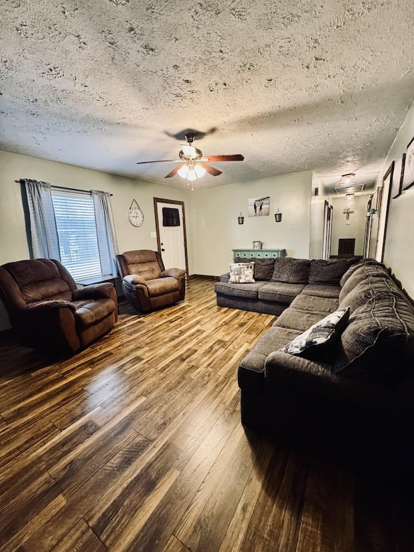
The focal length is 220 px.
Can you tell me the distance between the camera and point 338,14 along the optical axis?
1.26 metres

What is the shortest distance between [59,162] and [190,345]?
362 cm

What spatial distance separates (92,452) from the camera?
55.1 inches

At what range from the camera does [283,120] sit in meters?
2.49

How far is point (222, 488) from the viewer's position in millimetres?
1169

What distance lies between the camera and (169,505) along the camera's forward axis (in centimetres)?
110

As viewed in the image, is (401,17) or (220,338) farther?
(220,338)

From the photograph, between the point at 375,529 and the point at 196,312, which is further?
the point at 196,312

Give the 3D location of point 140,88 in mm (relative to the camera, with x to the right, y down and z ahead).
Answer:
(-554, -1554, 1845)

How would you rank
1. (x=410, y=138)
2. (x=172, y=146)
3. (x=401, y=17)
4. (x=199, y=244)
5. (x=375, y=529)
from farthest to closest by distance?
(x=199, y=244) → (x=172, y=146) → (x=410, y=138) → (x=401, y=17) → (x=375, y=529)

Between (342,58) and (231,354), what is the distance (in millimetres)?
2657

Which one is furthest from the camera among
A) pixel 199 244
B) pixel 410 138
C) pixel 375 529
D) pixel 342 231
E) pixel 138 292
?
pixel 342 231

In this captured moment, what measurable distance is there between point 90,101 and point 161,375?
2.60m

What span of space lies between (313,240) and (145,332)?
4392 mm

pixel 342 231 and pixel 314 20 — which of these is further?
pixel 342 231

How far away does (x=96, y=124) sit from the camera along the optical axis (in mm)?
2439

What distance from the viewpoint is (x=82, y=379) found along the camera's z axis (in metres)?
2.13

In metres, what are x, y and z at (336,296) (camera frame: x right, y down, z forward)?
(1.74, 0.27, 3.01)

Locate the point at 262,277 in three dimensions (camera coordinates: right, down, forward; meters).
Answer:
(1.01, 0.04, 4.04)

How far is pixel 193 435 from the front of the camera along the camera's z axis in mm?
1489

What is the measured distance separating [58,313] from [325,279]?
3.63 metres

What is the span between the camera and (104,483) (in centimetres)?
122

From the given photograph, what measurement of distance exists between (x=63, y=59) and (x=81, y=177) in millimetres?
2748
